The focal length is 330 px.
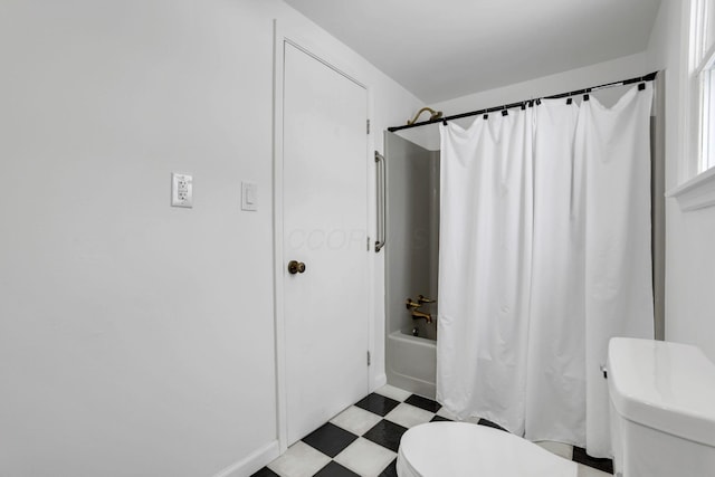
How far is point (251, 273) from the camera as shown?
1472 millimetres

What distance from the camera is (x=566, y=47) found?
2012 millimetres

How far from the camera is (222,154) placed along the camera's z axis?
1.35 meters

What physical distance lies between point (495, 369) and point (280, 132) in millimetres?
1749

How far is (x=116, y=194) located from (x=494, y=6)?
74.7 inches

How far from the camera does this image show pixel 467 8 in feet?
5.47

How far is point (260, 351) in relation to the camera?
1511 mm

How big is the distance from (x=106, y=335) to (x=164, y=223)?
15.9 inches

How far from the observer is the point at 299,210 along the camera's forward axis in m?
1.70

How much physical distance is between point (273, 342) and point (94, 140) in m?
1.06

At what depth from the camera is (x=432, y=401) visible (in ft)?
6.87

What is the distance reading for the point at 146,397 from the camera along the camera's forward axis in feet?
3.72

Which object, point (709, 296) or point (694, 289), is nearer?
point (709, 296)

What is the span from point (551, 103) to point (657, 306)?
3.66 ft

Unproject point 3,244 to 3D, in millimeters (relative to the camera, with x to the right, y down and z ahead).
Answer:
(-941, 15, 868)

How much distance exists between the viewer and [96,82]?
1018 millimetres

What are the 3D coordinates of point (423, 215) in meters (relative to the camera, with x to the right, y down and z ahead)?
(0.55, -0.19, 2.69)

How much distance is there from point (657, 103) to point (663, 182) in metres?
0.37

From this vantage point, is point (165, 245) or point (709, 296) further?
point (165, 245)

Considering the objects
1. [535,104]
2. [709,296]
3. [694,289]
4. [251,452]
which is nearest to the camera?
[709,296]

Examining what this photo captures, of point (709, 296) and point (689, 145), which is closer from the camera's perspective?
point (709, 296)

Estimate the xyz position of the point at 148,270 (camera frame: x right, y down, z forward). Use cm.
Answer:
(-73, 11, 114)

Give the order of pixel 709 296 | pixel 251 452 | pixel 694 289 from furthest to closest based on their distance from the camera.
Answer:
1. pixel 251 452
2. pixel 694 289
3. pixel 709 296
